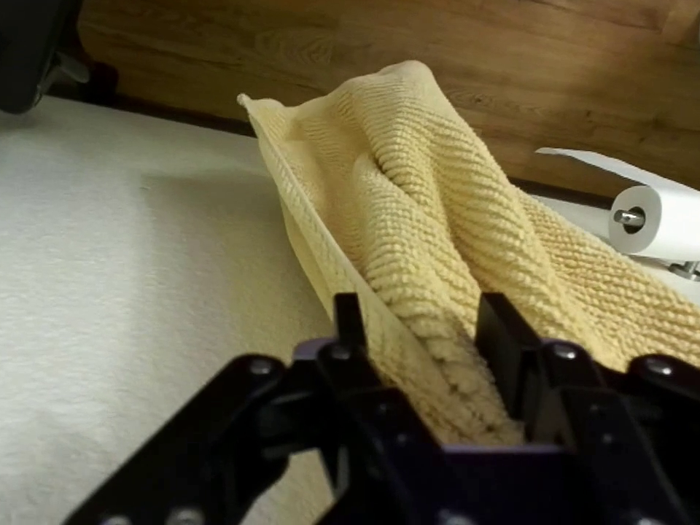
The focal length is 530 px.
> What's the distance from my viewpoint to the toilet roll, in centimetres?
72.2
